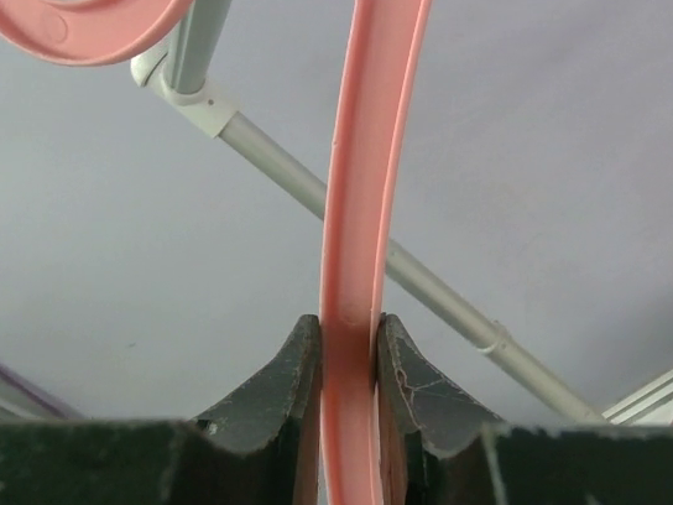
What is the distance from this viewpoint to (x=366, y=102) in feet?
0.394

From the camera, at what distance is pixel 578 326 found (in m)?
0.581

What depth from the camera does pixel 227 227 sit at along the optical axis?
53.7cm

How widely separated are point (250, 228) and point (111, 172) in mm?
139

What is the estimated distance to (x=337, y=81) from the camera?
18.04 inches

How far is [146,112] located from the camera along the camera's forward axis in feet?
1.577

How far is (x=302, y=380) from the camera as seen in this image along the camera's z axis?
9.6 cm

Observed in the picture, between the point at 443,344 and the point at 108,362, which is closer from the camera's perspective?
the point at 443,344

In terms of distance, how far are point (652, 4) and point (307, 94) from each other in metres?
0.286

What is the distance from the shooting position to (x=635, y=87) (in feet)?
1.470

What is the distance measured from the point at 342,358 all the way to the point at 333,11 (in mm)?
367

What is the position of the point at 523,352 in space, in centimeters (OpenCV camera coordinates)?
(14.5, 7.7, 40.6)

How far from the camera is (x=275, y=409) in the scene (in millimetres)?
81

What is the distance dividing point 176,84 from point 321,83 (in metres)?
0.192

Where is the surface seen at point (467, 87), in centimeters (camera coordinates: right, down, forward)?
(11.2, -14.1, 45.6)

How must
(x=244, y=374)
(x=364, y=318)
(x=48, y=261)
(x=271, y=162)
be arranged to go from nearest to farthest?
(x=364, y=318)
(x=271, y=162)
(x=48, y=261)
(x=244, y=374)

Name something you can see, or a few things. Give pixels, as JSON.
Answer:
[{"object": "thick pink plastic hanger", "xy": [364, 150]}]

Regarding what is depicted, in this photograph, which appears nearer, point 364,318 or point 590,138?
point 364,318
